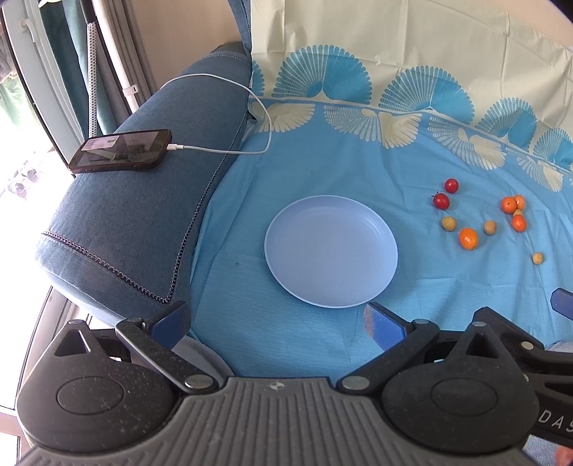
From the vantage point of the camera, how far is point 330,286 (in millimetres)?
356

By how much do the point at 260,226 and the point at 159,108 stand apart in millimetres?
277

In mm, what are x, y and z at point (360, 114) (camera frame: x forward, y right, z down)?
(599, 206, -318)

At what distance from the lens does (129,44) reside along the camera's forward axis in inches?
24.81

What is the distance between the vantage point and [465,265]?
14.13 inches

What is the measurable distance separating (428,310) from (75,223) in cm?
46.8

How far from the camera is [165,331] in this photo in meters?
0.107

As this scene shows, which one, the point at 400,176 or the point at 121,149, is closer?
the point at 121,149

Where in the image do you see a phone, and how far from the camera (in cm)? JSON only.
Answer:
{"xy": [122, 151], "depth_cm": 30.6}

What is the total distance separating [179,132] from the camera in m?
0.370

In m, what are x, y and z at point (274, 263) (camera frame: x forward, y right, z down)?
(0.366, -0.007, 0.031)

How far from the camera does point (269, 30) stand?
50.1cm

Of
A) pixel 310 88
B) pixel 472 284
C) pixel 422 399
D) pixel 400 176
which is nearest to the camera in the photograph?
pixel 422 399

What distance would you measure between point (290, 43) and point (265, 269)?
547 millimetres

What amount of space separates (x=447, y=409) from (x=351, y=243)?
36.0 cm

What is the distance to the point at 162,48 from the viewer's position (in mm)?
719

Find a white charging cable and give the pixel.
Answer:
(229, 151)

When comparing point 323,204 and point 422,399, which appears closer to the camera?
point 422,399

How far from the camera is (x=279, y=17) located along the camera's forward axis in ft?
1.568

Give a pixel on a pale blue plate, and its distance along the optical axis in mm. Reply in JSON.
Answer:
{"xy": [331, 283], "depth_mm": 359}
